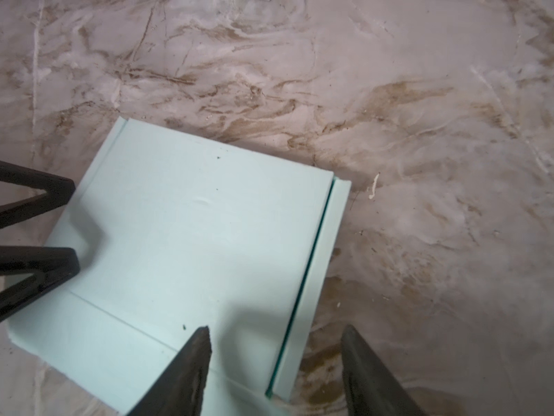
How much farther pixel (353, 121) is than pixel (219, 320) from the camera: 2.7 inches.
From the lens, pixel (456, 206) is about 5.9 inches away.
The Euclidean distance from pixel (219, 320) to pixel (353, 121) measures 6.1 inches.
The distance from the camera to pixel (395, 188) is 6.2 inches.
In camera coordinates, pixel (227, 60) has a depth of 8.5 inches.
